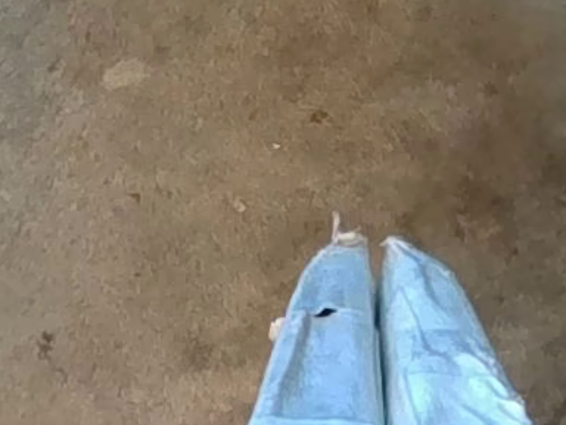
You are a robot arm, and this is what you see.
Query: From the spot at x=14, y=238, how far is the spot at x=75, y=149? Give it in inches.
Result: Straight line: 2.7 in.
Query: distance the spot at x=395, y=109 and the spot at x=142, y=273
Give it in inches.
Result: My estimate is 7.4 in.
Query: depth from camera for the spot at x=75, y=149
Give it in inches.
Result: Roughly 24.1 in from the viewpoint.
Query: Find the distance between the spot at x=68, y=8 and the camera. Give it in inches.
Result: Somewhere near 24.5 in.
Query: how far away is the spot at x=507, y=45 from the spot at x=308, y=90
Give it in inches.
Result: Around 5.0 in.
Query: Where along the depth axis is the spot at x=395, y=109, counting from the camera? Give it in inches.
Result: The spot at x=395, y=109 sits about 23.9 in away.
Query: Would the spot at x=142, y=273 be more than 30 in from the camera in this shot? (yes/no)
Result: no
